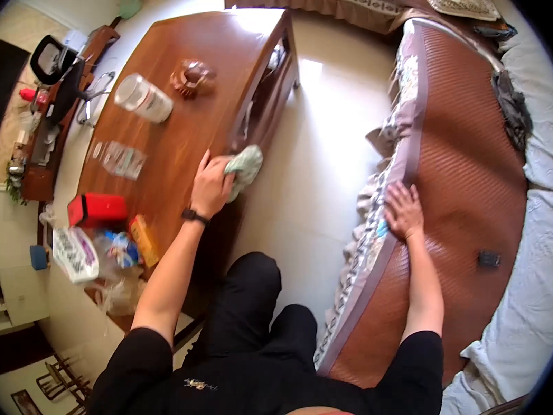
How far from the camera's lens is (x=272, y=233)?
36.36 inches

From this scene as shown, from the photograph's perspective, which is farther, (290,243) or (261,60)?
(290,243)

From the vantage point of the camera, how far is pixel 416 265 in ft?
1.41

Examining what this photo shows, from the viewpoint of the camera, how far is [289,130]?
97.4cm

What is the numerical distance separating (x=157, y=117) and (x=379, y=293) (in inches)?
30.85

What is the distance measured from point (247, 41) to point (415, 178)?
2.086 ft

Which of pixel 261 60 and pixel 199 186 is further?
pixel 261 60

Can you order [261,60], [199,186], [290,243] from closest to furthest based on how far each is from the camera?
1. [199,186]
2. [261,60]
3. [290,243]

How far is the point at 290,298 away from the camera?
35.03 inches

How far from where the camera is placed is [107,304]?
374mm

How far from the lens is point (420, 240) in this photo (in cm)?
48.2

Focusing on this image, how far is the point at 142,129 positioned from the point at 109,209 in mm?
267

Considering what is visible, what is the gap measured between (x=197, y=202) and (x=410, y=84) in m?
0.78

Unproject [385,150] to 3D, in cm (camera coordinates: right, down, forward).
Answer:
(42.0, -21.8, 72.2)

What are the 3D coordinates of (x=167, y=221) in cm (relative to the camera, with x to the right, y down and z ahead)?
(-28.1, 3.6, 49.8)

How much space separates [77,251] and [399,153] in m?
0.93

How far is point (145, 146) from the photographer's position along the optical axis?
0.52 m

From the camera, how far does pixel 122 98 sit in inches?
13.88

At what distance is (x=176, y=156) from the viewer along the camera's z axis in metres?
0.50

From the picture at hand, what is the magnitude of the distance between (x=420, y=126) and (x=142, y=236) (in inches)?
33.71

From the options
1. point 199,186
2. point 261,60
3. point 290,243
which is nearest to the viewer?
point 199,186

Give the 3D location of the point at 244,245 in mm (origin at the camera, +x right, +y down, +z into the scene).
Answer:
(-131, 155, 854)

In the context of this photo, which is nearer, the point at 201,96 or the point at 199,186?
the point at 199,186
